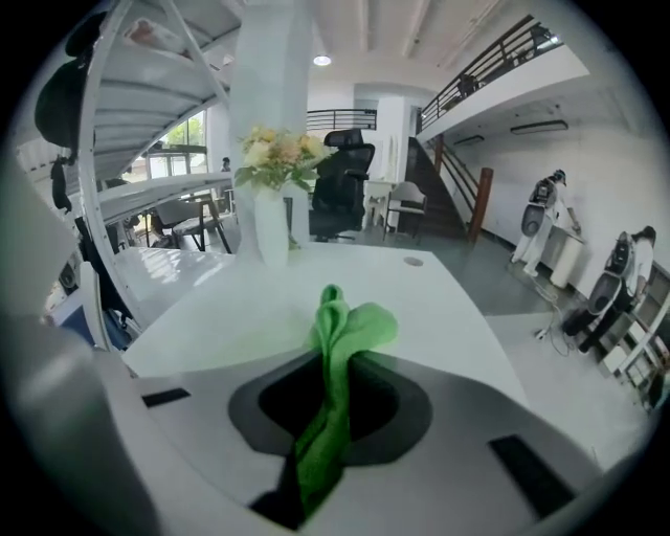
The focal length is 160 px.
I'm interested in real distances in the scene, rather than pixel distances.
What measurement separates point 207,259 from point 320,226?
0.677 m

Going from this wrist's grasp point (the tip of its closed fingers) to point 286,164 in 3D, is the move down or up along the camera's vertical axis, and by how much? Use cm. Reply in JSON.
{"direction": "up", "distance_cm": 24.6}

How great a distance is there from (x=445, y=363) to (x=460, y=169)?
3.986 m

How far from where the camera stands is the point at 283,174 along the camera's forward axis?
0.266m

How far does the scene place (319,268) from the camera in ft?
1.223

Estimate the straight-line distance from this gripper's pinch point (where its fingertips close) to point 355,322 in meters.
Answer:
0.025

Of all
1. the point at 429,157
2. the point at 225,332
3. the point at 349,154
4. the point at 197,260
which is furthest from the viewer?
the point at 429,157

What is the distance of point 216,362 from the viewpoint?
0.153 meters

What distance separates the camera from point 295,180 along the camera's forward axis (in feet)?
0.973

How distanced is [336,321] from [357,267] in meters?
0.280

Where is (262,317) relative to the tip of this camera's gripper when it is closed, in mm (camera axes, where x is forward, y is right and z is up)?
(123, -112, -22)

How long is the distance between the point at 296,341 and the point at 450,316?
25.3 cm

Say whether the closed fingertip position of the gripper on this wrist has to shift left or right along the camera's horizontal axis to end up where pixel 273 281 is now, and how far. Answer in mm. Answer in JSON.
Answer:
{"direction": "left", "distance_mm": 128}

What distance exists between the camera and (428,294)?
0.947 feet

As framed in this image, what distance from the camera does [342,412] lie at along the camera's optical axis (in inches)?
3.50

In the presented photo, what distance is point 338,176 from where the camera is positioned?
111.9 cm

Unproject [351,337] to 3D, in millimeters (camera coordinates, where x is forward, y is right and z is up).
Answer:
(99, 9, -44)

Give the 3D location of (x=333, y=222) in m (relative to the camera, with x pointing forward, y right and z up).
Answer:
(0.985, -0.028, 0.305)

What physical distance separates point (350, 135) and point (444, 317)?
137.0 cm

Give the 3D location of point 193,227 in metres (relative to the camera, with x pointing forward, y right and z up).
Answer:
(0.956, -1.128, 0.331)

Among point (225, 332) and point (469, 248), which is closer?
point (225, 332)

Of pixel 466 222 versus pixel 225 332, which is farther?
pixel 466 222

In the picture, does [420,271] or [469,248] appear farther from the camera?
[469,248]

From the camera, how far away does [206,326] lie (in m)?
0.200

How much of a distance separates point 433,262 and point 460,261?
176.3 centimetres

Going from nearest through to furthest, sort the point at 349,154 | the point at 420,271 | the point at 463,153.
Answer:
1. the point at 420,271
2. the point at 349,154
3. the point at 463,153

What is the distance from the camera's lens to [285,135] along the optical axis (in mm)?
224
